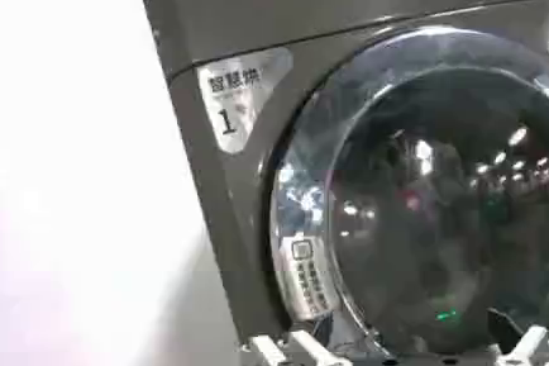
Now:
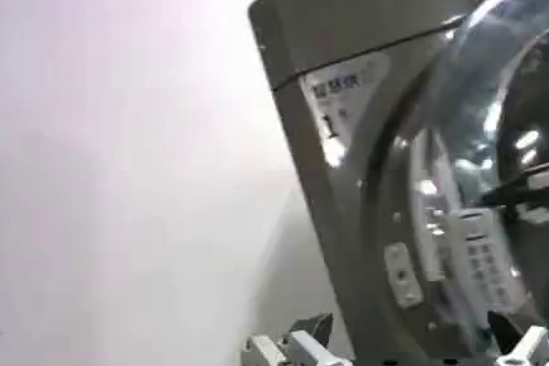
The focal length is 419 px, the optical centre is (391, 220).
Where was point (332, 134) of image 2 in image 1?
[228, 130]
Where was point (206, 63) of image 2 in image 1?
[124, 53]
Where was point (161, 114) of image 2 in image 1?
[68, 103]
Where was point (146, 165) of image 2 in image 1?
[46, 157]
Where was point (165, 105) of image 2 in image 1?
[73, 94]
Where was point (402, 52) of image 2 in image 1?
[307, 50]
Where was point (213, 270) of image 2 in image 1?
[121, 275]
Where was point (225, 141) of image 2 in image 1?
[142, 136]
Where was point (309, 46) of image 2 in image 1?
[207, 36]
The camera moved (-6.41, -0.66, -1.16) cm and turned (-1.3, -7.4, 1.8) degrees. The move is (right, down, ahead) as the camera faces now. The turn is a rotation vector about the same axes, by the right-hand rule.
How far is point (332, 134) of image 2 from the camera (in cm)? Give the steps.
In image 1: (228, 130)
Lens distortion: small
Corrected for the turn = (228, 130) rotated by (1.3, 7.4, -1.8) degrees = (284, 128)
Shift in x = 284 − 332 = -48 px
Pixels from centre = 284 − 391 = -107 px
Depth = (focal length × move right − pixels from centre × move ahead) ÷ shift = (419 × (-6.41) − (-107) × (-1.16)) ÷ (-48) = (-2685.79 − 124.12) ÷ (-48) = -2809.91 ÷ (-48) = 58.5 cm
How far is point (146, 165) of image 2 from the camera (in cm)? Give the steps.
In image 1: (46, 157)
Lens distortion: small
Corrected for the turn = (46, 157) rotated by (1.3, 7.4, -1.8) degrees = (126, 162)
Shift in x = 126 − 146 = -20 px
Pixels from centre = 126 − 391 = -265 px
Depth = (focal length × move right − pixels from centre × move ahead) ÷ shift = (419 × (-6.41) − (-265) × (-1.16)) ÷ (-20) = (-2685.79 − 307.4) ÷ (-20) = -2993.19 ÷ (-20) = 149.7 cm
